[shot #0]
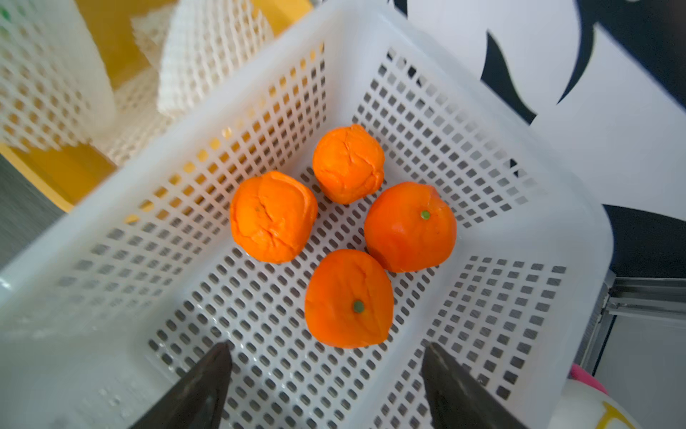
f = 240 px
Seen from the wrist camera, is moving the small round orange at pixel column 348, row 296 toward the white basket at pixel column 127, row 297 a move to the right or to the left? left
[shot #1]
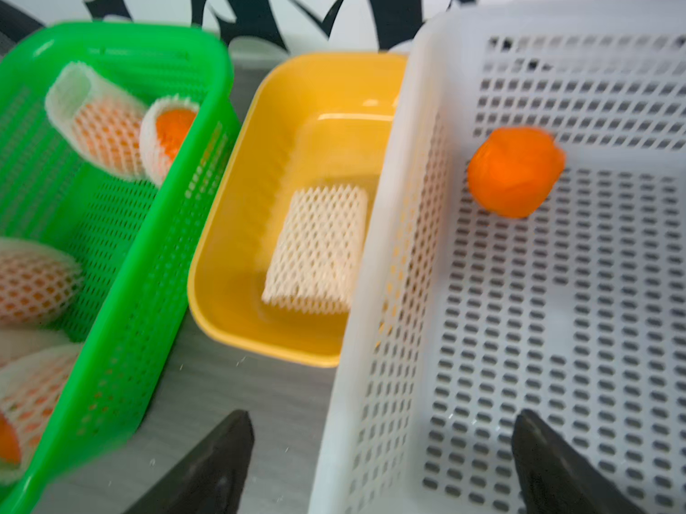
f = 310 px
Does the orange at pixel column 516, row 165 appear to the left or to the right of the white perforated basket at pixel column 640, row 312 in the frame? left
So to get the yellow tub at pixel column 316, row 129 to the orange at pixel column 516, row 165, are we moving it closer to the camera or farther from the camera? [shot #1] closer
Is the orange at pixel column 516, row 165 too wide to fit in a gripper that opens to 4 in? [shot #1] no
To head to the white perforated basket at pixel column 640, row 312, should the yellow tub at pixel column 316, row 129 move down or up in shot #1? down
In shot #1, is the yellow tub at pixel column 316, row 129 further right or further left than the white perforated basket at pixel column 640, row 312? left
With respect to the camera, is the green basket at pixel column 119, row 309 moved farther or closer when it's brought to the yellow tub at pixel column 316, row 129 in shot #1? farther
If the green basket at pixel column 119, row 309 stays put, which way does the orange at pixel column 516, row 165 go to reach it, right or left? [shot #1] left
